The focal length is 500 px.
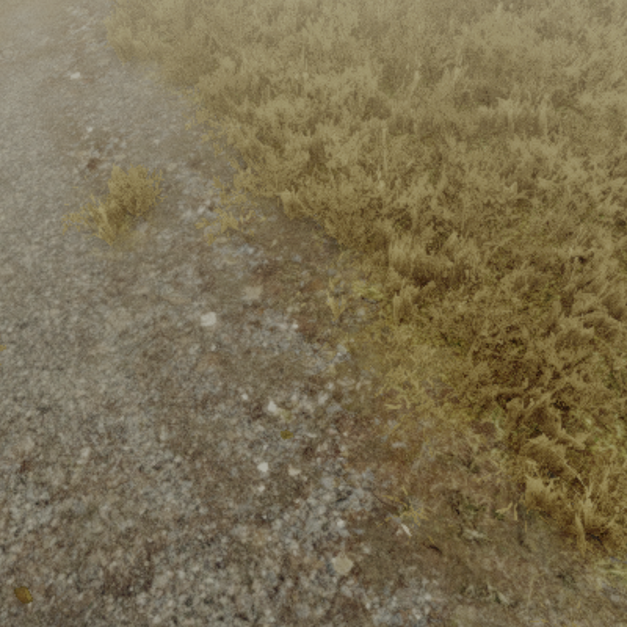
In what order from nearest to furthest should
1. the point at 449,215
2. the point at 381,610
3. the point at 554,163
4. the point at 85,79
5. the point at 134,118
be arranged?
the point at 381,610 < the point at 449,215 < the point at 554,163 < the point at 134,118 < the point at 85,79

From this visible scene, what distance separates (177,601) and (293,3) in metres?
6.93

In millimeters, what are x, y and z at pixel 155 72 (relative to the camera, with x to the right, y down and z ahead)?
(-2177, -3249, 6809)

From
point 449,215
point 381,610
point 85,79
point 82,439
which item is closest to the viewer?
point 381,610

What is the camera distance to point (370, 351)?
4.05 m

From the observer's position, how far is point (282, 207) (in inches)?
200

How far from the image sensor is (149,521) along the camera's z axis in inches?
132

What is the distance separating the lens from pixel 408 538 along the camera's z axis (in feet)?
10.6

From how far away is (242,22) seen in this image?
6.41 m

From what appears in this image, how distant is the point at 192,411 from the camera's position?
383 centimetres

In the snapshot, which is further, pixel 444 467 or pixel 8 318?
pixel 8 318

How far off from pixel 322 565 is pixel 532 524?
1324 millimetres

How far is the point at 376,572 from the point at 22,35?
9.35 meters

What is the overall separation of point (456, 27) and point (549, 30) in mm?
1193

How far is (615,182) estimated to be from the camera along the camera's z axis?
413 centimetres

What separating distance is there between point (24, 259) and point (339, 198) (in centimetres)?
333

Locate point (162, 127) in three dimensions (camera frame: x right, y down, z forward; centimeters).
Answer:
(-187, -224, 607)

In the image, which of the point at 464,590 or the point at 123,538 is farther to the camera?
the point at 123,538

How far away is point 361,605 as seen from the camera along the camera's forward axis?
2.98 meters

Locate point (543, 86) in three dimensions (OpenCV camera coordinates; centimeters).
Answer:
(211, -211, 522)

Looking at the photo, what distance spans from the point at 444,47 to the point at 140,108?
11.9 feet

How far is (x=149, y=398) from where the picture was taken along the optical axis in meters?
3.91

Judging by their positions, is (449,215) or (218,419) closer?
(218,419)
